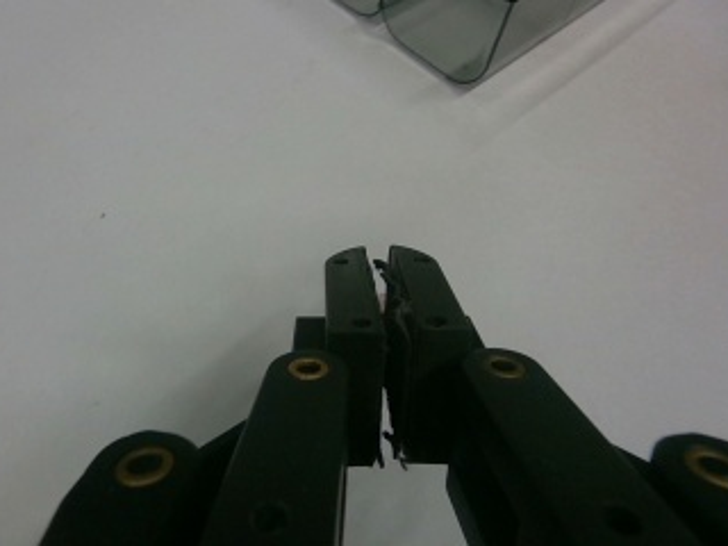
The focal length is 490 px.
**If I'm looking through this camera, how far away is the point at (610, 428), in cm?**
About 15.5 centimetres

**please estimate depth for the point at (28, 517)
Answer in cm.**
About 12.1 centimetres

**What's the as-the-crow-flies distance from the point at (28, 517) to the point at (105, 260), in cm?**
About 7.8 centimetres

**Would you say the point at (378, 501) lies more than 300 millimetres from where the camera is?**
Nope

